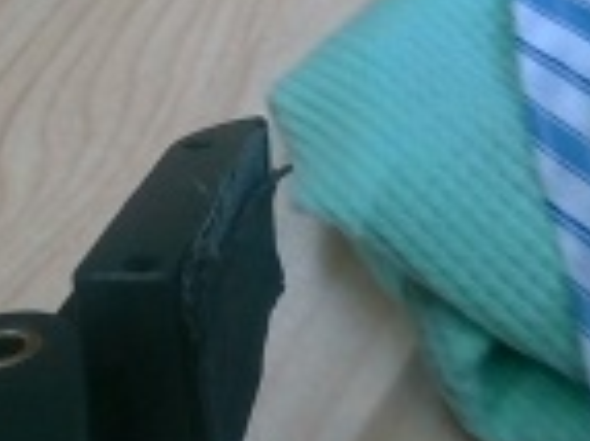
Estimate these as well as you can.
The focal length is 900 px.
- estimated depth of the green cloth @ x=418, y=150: 4 in
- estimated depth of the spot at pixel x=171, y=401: 3 in
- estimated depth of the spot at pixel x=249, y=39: 6 in
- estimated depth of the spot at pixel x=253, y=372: 4 in
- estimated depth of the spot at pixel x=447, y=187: 4 in
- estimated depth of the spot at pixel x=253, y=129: 4 in
